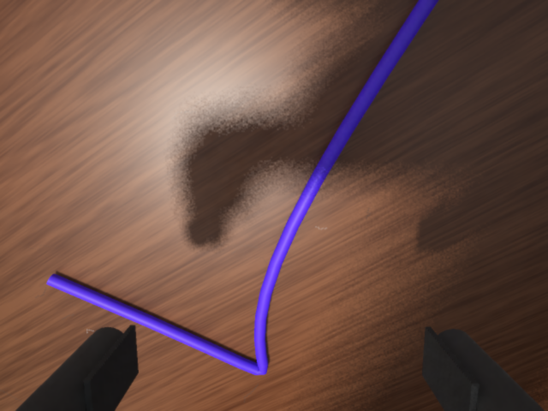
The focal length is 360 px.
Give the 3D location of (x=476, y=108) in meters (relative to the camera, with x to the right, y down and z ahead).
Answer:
(0.078, -0.038, 0.139)

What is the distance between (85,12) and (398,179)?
136 mm

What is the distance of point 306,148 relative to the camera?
0.147 metres

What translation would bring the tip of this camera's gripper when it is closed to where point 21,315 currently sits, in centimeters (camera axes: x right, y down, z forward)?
(-13.0, 1.4, 7.8)

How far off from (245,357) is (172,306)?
0.047m

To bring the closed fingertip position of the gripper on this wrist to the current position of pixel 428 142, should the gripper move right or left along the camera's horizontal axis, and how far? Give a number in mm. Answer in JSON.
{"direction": "right", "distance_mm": 61}

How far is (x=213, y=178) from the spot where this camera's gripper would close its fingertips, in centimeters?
7.7

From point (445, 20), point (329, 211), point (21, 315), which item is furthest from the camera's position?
point (21, 315)

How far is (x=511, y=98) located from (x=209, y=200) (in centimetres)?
12.7

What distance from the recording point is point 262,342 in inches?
6.98

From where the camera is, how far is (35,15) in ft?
0.433

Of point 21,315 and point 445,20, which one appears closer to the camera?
point 445,20

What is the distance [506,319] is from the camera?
0.174 metres

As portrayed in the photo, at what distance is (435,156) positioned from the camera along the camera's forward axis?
0.479 feet

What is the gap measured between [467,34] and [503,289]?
11.5 cm

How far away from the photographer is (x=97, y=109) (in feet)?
0.471

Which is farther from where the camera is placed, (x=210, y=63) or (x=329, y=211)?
(x=329, y=211)

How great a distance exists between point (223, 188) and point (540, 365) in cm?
18.4

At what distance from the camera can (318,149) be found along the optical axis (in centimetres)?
14.7

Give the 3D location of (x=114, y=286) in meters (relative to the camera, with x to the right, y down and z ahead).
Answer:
(-0.078, 0.039, 0.174)

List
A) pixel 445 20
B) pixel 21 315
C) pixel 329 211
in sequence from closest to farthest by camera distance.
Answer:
pixel 445 20 < pixel 329 211 < pixel 21 315

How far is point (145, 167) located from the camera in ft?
0.498

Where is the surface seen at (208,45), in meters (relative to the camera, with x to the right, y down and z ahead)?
(-0.024, -0.060, 0.134)

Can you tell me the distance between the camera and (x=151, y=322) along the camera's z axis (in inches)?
6.91

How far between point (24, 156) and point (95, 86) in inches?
1.79
